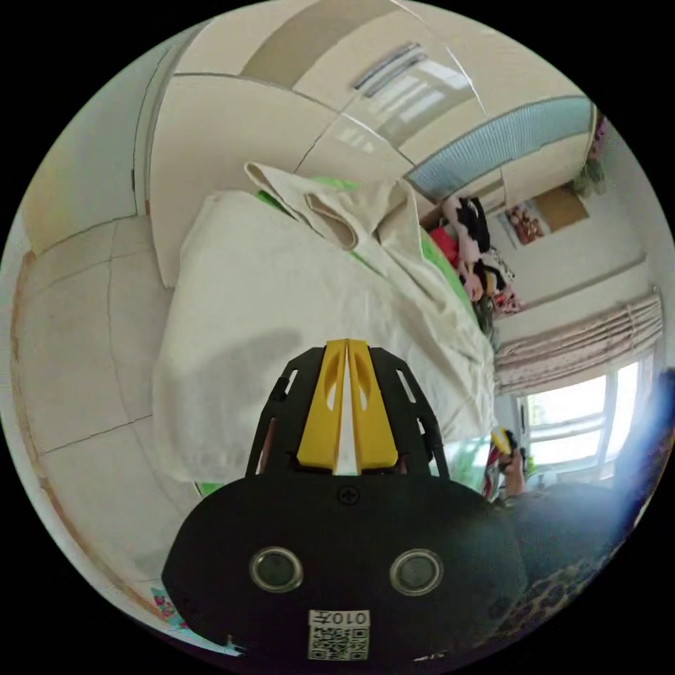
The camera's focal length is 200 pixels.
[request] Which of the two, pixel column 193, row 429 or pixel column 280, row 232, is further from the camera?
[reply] pixel column 280, row 232
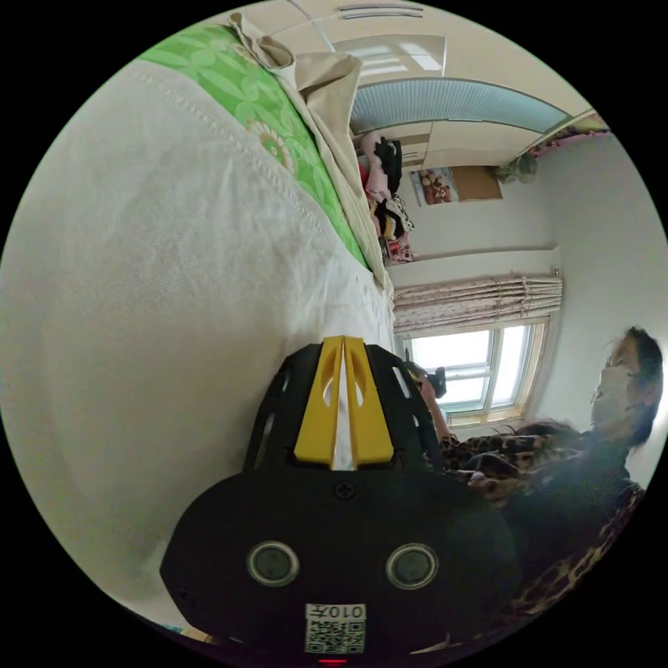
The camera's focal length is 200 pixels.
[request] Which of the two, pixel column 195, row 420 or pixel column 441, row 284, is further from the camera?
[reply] pixel column 441, row 284
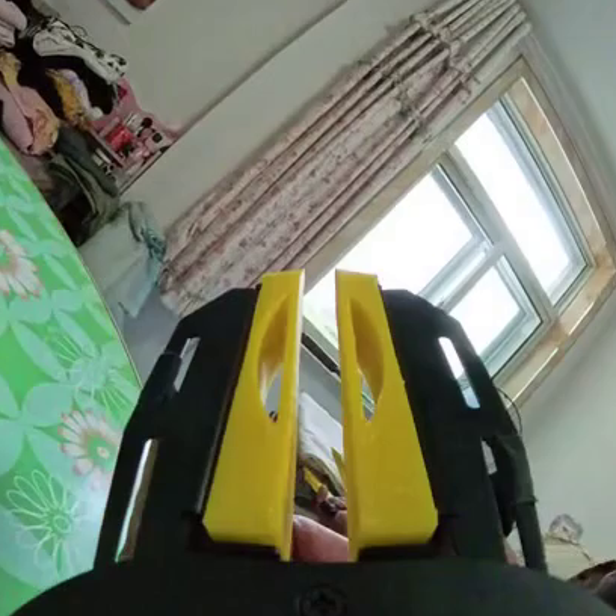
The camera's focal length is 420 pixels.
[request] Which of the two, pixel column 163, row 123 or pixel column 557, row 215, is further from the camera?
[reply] pixel column 557, row 215
